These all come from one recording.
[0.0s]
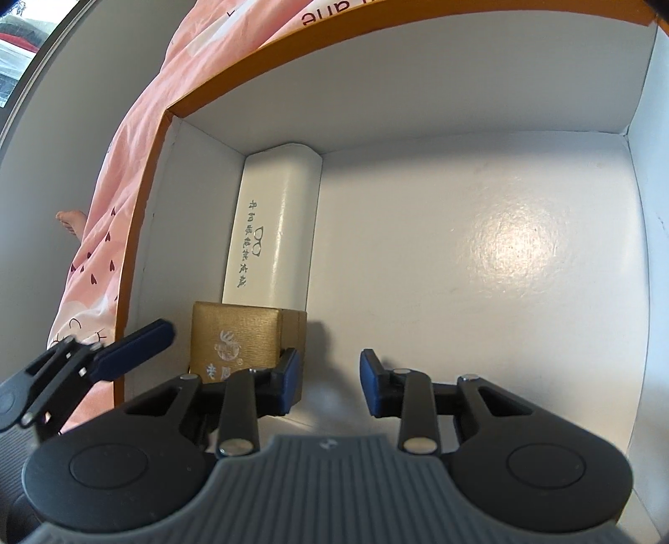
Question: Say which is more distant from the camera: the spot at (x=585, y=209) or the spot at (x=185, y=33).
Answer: I think the spot at (x=185, y=33).

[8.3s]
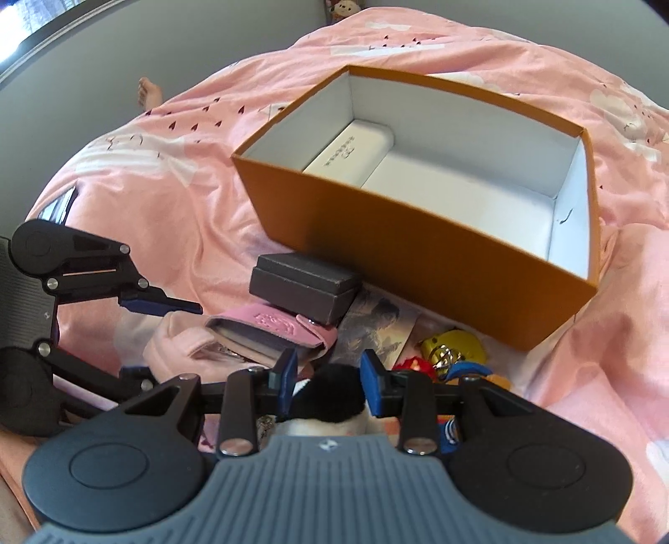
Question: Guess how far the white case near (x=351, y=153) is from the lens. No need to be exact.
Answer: About 35cm from the camera.

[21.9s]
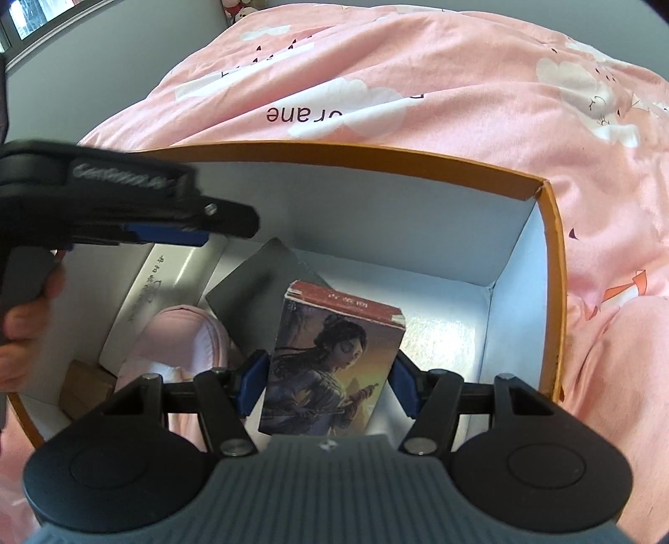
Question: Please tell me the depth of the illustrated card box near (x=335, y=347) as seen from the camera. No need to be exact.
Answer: 12cm, roughly.

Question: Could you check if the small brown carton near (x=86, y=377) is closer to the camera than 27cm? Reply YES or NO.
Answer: YES

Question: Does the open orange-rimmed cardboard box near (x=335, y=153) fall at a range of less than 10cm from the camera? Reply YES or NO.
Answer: NO

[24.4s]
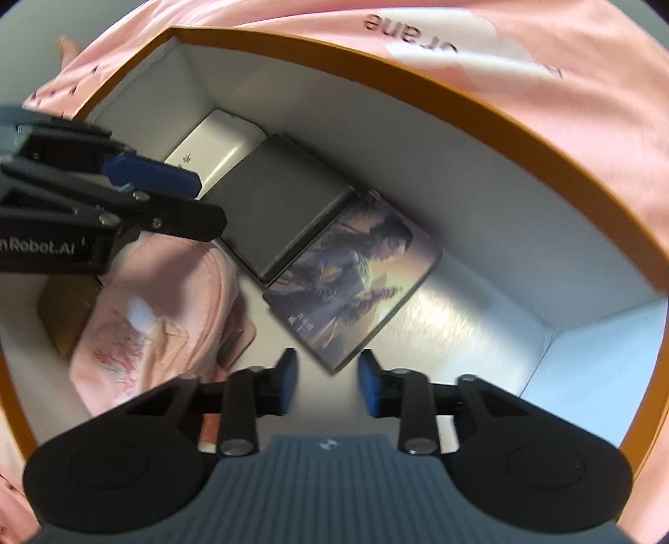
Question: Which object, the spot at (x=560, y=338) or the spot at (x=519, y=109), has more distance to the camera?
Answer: I think the spot at (x=519, y=109).

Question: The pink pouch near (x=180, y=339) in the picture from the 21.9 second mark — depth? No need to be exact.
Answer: I'd estimate 18cm.

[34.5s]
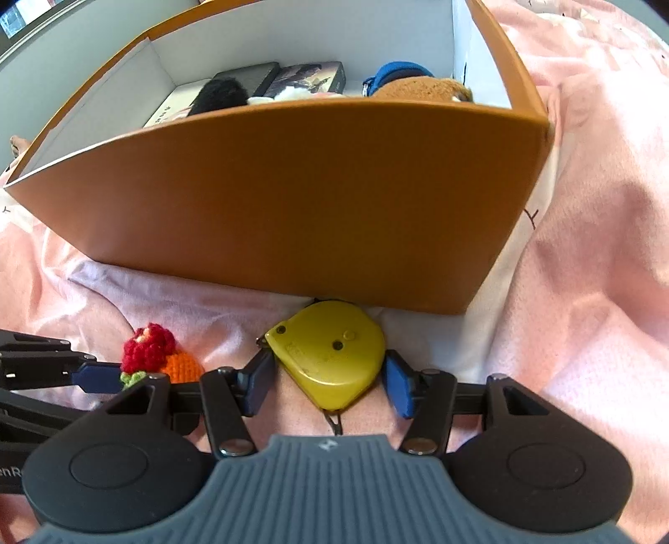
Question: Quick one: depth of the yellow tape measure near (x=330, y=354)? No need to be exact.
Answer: The yellow tape measure near (x=330, y=354) sits about 14cm away.

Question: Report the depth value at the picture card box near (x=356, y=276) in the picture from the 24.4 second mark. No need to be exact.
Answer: The camera is 16cm from the picture card box near (x=356, y=276) in the picture from the 24.4 second mark.

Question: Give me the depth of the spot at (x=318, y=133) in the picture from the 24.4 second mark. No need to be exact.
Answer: 15cm, roughly.

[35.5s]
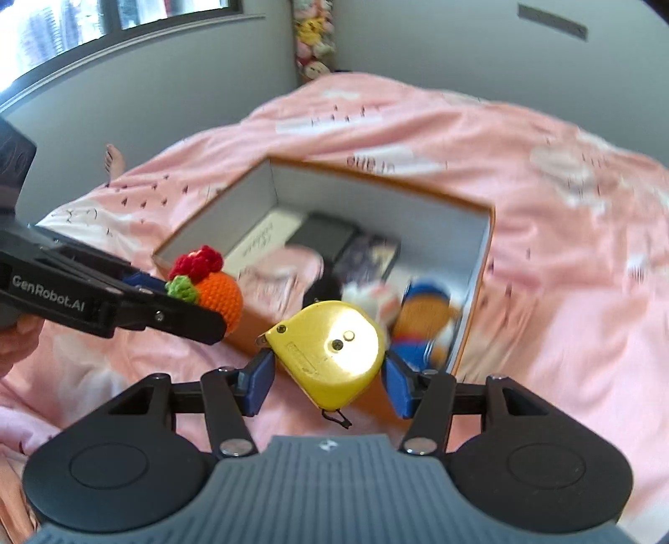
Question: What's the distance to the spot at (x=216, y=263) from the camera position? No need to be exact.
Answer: It's about 17cm away.

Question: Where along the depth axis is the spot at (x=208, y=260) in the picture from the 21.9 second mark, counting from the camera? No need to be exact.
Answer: 25cm from the camera.

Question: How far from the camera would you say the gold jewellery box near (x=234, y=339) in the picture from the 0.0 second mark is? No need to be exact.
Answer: It's about 14cm away.

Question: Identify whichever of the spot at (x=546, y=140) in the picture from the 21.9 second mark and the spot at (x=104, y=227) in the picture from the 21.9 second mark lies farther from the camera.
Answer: It's the spot at (x=546, y=140) in the picture from the 21.9 second mark.

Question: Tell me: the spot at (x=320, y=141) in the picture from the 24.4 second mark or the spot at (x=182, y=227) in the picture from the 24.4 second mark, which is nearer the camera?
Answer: The spot at (x=182, y=227) in the picture from the 24.4 second mark is closest.

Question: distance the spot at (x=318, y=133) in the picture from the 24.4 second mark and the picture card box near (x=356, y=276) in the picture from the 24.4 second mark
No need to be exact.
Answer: It comes to 8cm.

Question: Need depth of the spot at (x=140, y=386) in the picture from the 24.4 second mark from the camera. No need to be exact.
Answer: About 12cm.

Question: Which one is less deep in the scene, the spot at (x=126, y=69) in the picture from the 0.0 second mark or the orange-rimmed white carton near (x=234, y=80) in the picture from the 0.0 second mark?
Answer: It's the orange-rimmed white carton near (x=234, y=80) in the picture from the 0.0 second mark.

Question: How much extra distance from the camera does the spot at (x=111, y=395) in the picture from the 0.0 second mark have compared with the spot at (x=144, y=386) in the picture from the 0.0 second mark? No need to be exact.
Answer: I'd say 8cm.

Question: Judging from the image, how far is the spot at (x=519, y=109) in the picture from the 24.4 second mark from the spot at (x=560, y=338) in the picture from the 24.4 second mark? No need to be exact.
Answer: Around 16cm.

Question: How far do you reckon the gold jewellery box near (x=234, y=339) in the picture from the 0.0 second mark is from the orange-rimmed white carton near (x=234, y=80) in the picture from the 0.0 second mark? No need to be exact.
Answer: It comes to 14cm.

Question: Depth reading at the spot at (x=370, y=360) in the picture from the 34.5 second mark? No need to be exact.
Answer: Around 13cm.

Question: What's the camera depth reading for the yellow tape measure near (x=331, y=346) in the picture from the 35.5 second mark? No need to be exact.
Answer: 13cm, roughly.

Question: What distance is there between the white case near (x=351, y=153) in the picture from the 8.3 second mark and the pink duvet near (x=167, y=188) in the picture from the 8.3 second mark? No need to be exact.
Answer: Estimated: 22cm.

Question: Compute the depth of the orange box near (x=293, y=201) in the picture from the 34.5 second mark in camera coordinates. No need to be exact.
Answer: Maybe 9cm.

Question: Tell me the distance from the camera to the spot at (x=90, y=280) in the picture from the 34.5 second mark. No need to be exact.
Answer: The spot at (x=90, y=280) in the picture from the 34.5 second mark sits about 19cm away.

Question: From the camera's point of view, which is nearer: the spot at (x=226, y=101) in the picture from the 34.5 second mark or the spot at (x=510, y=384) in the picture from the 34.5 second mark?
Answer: the spot at (x=510, y=384) in the picture from the 34.5 second mark

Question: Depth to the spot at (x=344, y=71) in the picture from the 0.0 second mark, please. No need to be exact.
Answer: 13cm.

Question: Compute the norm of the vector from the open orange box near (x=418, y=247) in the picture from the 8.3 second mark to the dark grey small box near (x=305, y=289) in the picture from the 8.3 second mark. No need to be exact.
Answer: I get 8cm.

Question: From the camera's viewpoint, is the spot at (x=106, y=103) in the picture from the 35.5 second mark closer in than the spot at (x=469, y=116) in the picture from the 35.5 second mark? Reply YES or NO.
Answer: NO

